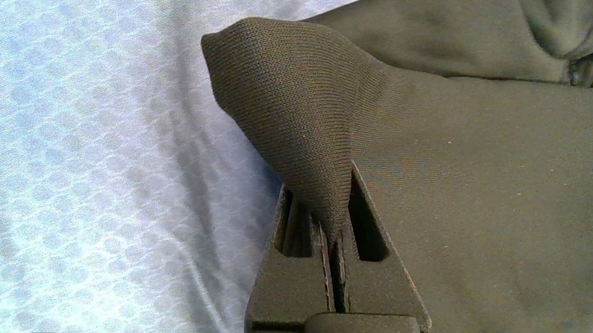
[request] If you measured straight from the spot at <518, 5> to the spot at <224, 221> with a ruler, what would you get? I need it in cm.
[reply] About 20.6 centimeters.
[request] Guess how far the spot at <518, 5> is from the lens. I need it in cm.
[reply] The spot at <518, 5> sits about 18.8 centimeters away.
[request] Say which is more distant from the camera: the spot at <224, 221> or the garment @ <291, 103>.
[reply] The spot at <224, 221>, it's more distant.
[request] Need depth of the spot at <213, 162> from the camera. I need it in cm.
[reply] 14.6 centimeters or so.
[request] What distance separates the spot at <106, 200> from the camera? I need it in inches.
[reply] I'd say 5.4 inches.
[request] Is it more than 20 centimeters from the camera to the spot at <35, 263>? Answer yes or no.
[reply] No.
